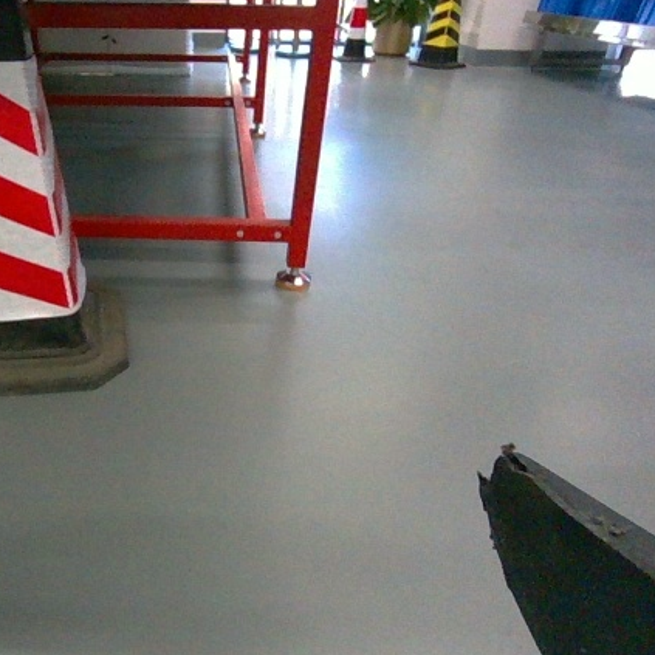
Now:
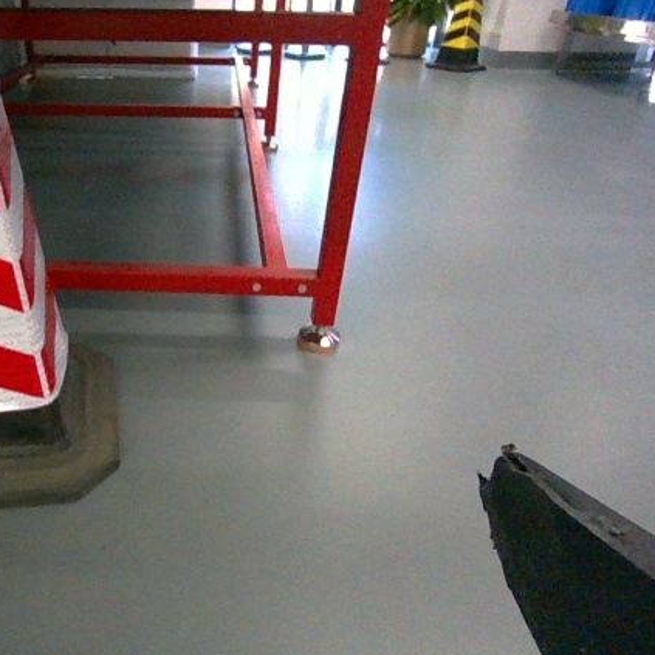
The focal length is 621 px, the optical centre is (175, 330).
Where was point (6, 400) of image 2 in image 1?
[40, 309]
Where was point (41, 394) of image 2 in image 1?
[66, 304]
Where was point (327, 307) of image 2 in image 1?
[299, 251]
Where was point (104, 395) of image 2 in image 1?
[115, 317]
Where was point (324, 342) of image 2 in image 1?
[297, 281]
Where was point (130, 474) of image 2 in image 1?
[138, 372]
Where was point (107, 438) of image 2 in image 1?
[119, 346]
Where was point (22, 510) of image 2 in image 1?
[53, 395]
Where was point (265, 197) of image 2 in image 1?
[252, 171]
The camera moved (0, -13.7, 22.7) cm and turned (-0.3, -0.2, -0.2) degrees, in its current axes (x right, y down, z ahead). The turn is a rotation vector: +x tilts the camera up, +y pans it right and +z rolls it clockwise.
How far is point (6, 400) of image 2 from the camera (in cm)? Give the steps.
In image 1: (40, 309)
Lens distortion: small
Corrected for the turn = (40, 309) rotated by (0.3, 0.2, 0.2) degrees = (42, 305)
Parallax in y = 305 - 400 = -95 px
Pixels from centre = 305 - 330 = -25 px
Depth = (focal length × move down - pixels from centre × move ahead) / parallax = (621 × (-13.7) - (-25) × 22.7) / (-95) = (-8507.7 - (-567.5)) / (-95) = -7940.2 / (-95) = 83.6 cm
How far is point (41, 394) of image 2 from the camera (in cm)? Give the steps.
In image 1: (66, 304)
Lens distortion: small
Corrected for the turn = (66, 304) rotated by (0.3, 0.2, 0.2) degrees = (68, 300)
Parallax in y = 300 - 394 = -94 px
Pixels from centre = 300 - 330 = -30 px
Depth = (focal length × move down - pixels from centre × move ahead) / parallax = (621 × (-13.7) - (-30) × 22.7) / (-94) = (-8507.7 - (-681)) / (-94) = -7826.7 / (-94) = 83.3 cm
